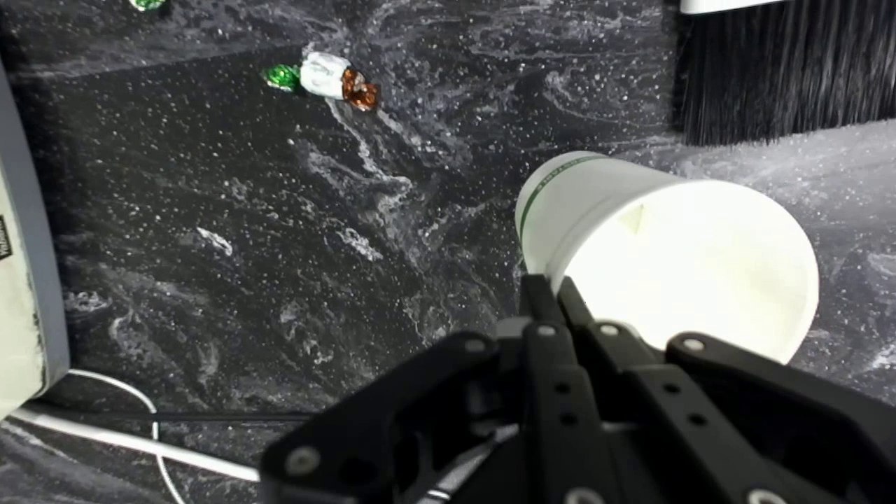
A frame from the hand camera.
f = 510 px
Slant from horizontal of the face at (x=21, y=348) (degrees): 87
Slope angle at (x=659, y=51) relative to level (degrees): 0
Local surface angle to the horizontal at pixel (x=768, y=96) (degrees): 3
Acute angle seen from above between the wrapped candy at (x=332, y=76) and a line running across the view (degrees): 13
